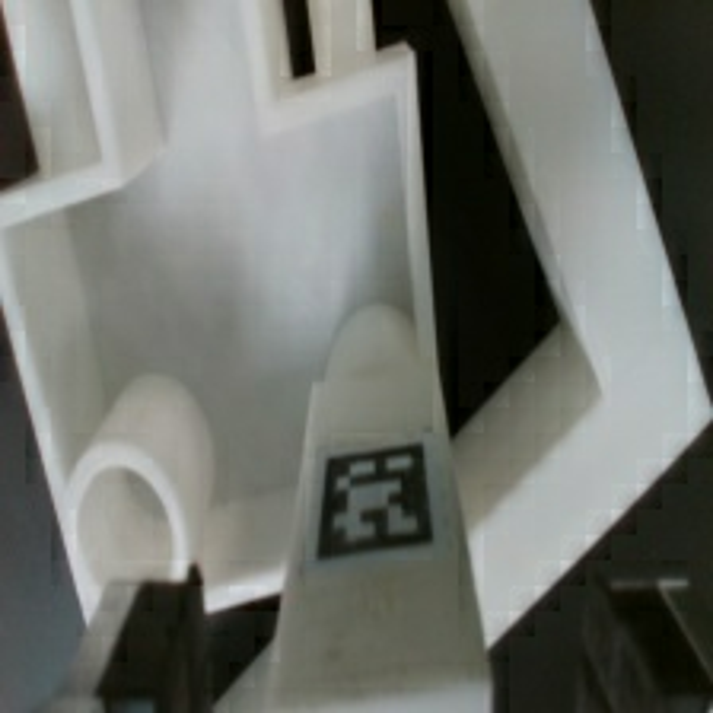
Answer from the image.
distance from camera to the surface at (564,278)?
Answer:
Close to 11.8 cm.
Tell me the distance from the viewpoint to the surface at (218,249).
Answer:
Depth: 14.3 cm.
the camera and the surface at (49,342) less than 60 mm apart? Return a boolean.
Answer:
false
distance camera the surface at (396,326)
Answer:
About 13.5 cm.
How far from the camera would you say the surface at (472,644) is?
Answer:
6.9 cm from the camera.
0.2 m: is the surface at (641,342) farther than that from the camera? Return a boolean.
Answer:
false
